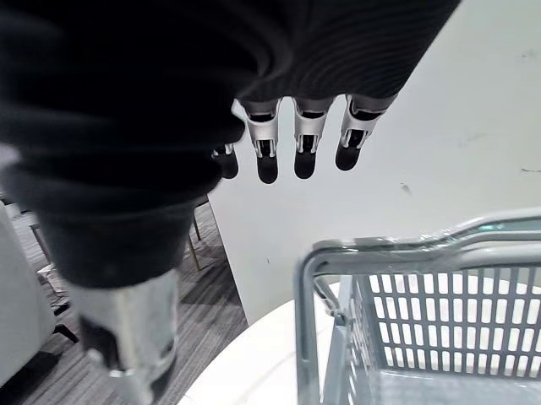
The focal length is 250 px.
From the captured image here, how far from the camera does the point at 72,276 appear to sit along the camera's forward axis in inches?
2.38

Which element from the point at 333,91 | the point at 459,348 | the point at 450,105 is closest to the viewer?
the point at 333,91

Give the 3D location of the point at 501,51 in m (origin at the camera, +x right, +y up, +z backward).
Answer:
(0.372, 0.253, -0.386)

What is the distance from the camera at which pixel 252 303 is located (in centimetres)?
78.7

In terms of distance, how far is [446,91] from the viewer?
0.432 metres

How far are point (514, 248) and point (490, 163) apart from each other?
0.392 meters

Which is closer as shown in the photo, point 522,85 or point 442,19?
point 442,19

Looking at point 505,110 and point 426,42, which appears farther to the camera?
point 505,110

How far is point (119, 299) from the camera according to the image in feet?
0.207

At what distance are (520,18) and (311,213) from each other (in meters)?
0.462

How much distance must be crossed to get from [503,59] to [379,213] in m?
0.317

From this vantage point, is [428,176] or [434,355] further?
[428,176]

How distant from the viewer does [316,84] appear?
0.264ft

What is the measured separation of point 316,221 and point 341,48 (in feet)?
1.801

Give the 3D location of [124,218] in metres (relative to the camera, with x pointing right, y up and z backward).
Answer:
(-0.029, -0.001, -0.054)

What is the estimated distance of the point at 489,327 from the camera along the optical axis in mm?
299

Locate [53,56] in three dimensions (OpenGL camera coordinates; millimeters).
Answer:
(-33, 25, -40)

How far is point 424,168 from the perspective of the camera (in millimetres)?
490

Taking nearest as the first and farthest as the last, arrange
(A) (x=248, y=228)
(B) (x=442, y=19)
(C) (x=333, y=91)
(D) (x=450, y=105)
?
(B) (x=442, y=19), (C) (x=333, y=91), (D) (x=450, y=105), (A) (x=248, y=228)

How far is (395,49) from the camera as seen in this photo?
0.226 ft

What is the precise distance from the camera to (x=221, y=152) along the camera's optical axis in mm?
181

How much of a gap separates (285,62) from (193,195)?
0.042 m

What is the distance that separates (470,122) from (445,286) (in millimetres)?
314
